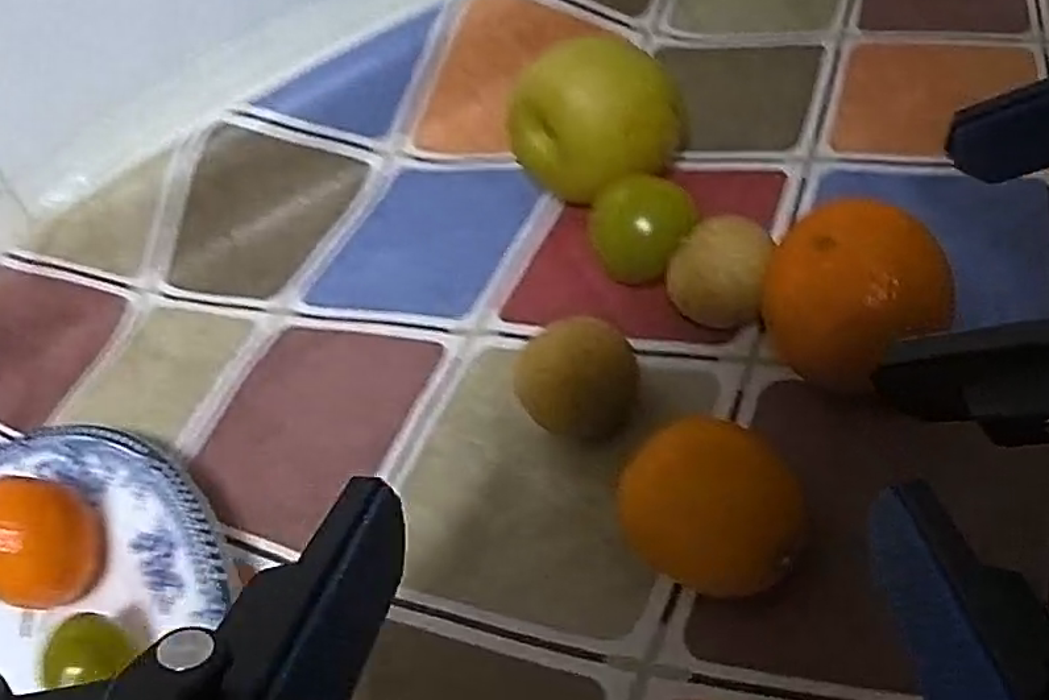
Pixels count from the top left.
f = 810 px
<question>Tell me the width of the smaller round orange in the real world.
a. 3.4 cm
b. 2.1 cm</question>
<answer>a</answer>
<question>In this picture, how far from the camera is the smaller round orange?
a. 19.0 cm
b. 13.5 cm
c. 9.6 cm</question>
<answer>b</answer>
